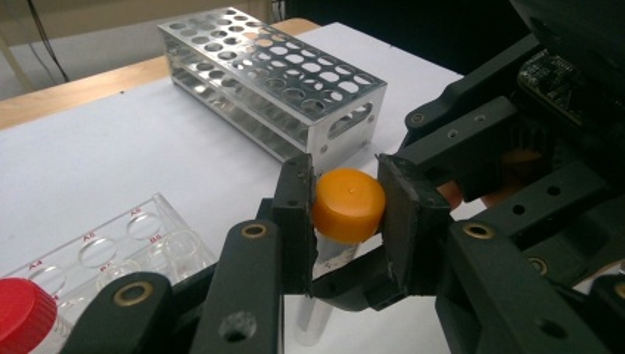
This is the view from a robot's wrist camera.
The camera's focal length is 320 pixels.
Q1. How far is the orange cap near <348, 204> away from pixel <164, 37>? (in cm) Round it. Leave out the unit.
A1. 36

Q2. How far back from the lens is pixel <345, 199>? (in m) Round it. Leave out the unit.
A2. 0.09

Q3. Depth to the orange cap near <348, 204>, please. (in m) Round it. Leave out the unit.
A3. 0.09

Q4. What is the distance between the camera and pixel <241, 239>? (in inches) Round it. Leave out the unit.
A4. 3

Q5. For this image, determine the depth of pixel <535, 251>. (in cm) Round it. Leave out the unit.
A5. 8

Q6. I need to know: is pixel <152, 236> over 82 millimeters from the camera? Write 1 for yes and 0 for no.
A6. 1

